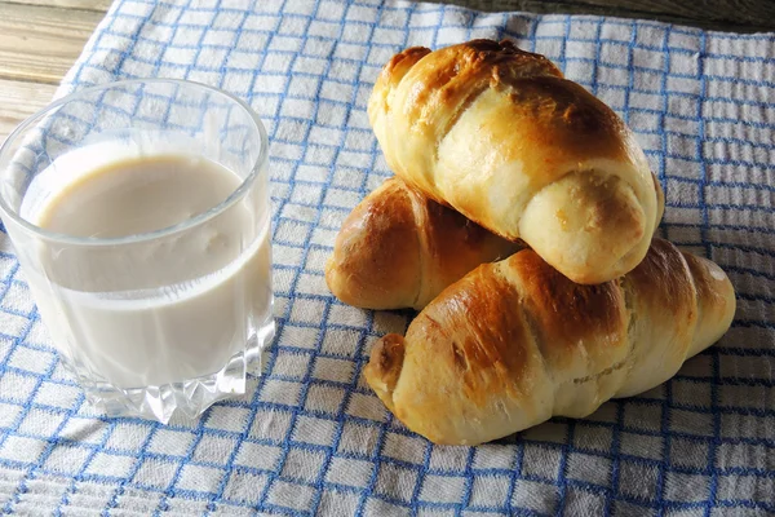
1. What's the camera depth reading for the croissant tip seen at (x=385, y=363) in cm? Reply in plain English.
It's 42.2 cm away.
2. Measure the croissant tip seen at (x=385, y=363) to the baked bread roll seen at (x=545, y=343), straight line. Answer in cm. Reply in plain English.
They're about 5.1 cm apart.
3. Looking at this photo, what's the depth of the glass base in cm? Reply in plain English.
Looks like 43.2 cm.
4. I want to know how far the surface at (x=209, y=126) is from the camera. Answer in cm. Reply in plain English.
The depth is 44.0 cm.
5. Tell me the distance from the viewpoint to the surface at (x=559, y=210). Answer in cm. Reply in plain English.
I'd estimate 39.0 cm.
6. How much distance separates the camera from the baked bread roll seen at (x=545, y=343) in cm? Reply in plain English.
About 40.9 cm.
7. What's the camera's distance to the surface at (x=238, y=354) in cm? Reply in plain English.
The depth is 43.7 cm.
